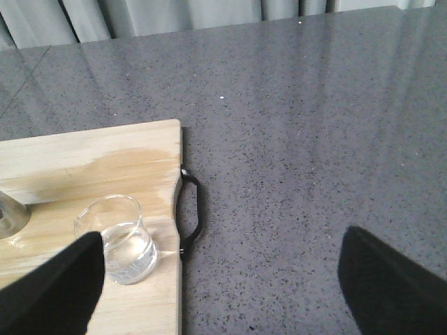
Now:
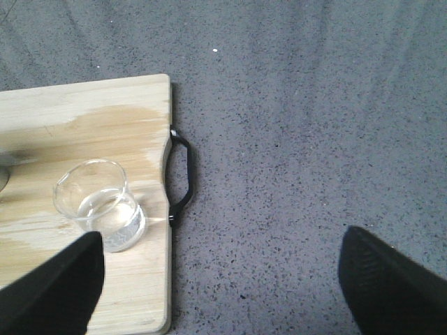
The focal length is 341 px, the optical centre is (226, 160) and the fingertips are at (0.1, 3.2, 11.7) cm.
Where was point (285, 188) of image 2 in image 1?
[290, 222]
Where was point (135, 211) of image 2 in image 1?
[148, 245]
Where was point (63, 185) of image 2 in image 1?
[83, 219]
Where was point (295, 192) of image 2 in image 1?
[301, 226]
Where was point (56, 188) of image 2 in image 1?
[77, 222]
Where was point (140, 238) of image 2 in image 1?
[153, 270]
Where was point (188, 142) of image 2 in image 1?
[197, 180]
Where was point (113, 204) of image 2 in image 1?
[128, 237]
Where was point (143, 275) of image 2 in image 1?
[155, 306]
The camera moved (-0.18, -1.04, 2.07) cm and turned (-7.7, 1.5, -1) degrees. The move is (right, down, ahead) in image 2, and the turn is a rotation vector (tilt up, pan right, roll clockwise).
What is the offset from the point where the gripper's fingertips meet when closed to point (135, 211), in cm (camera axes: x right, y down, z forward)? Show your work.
In image 1: (148, 245)
Lens distortion: small, but the parallax is too slight for a reliable depth
Estimated depth ≈ 26.2 cm
Right of the camera = (x - centre x) * depth / focal length = (135 - 226) * 26.2 / 341 = -7.0 cm
Down from the camera = (y - centre y) * depth / focal length = (211 - 160) * 26.2 / 341 = 3.9 cm
Offset = (right, down, depth) - fingertips = (-7.0, 3.9, 26.2) - (0.1, 3.2, 11.7) = (-7.1, 0.7, 14.5) cm
Would closing now pinch that exact spot? no
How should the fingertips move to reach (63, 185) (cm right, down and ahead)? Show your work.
In image 1: (83, 219)
Lens distortion: small
With the camera's turn undone = (83, 219) rotated by (7.7, -1.5, 1) degrees = (74, 170)
Parallax in y = 170 - 185 = -15 px
Pixels from centre = 170 - 160 = 10 px
Depth = (focal length * move down - pixels from centre * move ahead) / parallax = (341 * (-1.04) - 10 * 2.07) / (-15) = (-354.64 - 20.7) / (-15) = -375.34 / (-15) = 25.0 cm
Right of the camera ≈ -11.8 cm
Down from the camera ≈ 1.8 cm
Offset = (right, down, depth) - fingertips = (-11.8, 1.8, 25.0) - (0.1, 3.2, 11.7) = (-11.9, -1.4, 13.3) cm
Would closing now pinch that exact spot? no
